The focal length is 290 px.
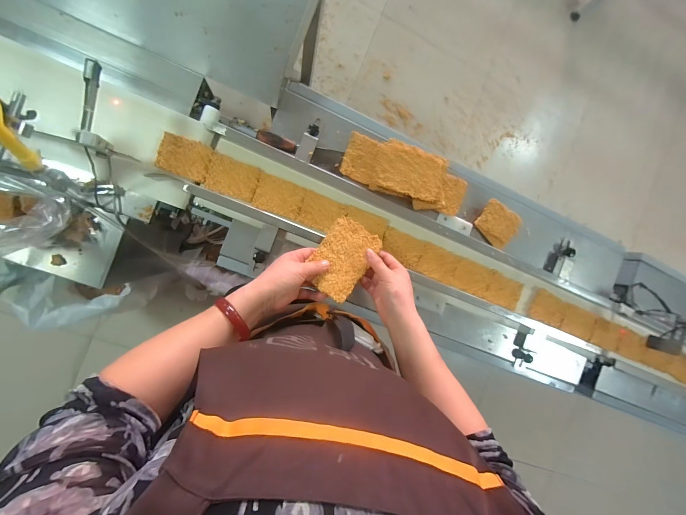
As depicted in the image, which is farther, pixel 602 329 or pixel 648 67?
pixel 648 67

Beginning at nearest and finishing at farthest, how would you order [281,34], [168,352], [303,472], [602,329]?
[303,472], [168,352], [281,34], [602,329]

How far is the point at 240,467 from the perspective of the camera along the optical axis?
17.3 cm

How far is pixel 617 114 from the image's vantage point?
1355mm

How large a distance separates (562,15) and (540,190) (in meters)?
0.804

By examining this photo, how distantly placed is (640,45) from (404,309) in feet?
6.194

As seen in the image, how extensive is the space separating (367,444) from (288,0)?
28.84 inches

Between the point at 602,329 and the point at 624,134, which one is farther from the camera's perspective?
the point at 624,134

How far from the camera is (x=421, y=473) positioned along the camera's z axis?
0.653ft

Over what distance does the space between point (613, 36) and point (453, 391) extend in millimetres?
1966

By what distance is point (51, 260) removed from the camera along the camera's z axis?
59.3cm

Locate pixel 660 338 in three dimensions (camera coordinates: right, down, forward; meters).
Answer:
(0.701, 0.178, 0.651)

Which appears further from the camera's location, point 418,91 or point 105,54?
point 418,91

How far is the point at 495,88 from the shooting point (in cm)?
138.7

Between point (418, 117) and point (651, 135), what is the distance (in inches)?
44.72

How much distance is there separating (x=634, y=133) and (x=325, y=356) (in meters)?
1.914

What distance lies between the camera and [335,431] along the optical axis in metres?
0.202

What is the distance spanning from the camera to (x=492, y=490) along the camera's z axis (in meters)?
0.209

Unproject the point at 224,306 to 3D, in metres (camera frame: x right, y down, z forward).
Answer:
(-0.160, 0.066, 0.397)

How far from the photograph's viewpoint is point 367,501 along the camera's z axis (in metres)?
0.176

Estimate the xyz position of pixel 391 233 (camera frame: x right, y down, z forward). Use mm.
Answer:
(100, -49, 609)

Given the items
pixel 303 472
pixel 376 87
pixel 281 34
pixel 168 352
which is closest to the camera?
pixel 303 472

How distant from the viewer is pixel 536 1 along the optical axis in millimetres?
1336
